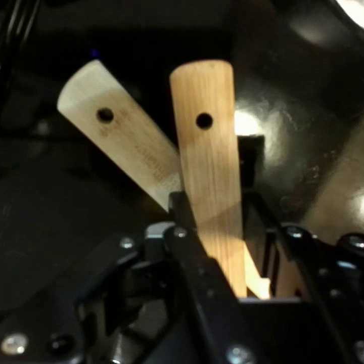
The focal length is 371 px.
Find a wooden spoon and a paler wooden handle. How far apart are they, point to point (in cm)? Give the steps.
Wooden spoon: pixel (206, 91), depth ≈ 14.8 cm
Paler wooden handle: pixel (124, 136), depth ≈ 16.1 cm
Gap in the image plane ≈ 3.8 cm
Depth gap = 16.1 - 14.8 = 1.3 cm
Straight-line distance = √(gap in the image plane² + depth gap²) = √(3.8² + 1.3²) = 4.0 cm
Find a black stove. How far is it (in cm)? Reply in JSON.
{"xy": [68, 202], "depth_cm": 18.5}
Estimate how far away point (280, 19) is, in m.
0.164
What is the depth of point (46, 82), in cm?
16.6
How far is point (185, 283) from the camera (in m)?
0.094
